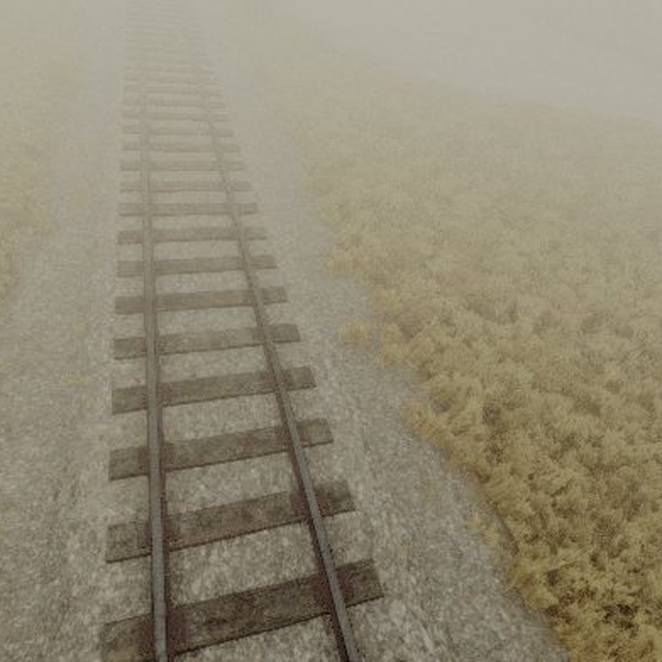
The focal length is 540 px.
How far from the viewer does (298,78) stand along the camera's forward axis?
19.2 m

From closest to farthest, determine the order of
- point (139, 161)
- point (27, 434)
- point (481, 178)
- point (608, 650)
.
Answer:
point (608, 650) < point (27, 434) < point (139, 161) < point (481, 178)

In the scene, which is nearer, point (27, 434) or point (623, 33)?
point (27, 434)

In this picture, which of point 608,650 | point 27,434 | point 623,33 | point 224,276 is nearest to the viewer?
point 608,650

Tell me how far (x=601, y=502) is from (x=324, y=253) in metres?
6.49

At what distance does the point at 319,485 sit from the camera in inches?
242

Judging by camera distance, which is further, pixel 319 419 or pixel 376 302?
pixel 376 302

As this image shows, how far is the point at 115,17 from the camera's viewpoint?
872 inches

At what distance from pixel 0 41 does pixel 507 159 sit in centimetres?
1551

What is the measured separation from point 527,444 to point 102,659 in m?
5.14

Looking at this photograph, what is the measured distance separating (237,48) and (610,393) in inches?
758

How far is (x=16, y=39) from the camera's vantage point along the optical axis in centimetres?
1875

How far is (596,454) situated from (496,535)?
2352 mm

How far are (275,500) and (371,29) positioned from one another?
29.9m

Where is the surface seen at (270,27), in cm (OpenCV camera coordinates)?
(-239, -1289, 2472)

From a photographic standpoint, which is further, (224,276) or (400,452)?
(224,276)

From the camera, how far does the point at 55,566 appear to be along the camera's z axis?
5.48 m

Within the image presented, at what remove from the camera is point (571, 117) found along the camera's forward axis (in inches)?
749

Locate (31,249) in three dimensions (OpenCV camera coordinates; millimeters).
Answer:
(-4941, -1316, 9976)

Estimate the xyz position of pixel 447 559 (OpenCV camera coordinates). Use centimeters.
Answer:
(130, 252, 569)

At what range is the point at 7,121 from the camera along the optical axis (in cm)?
1508

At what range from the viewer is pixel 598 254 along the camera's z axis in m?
12.1

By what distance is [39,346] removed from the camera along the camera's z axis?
26.3ft
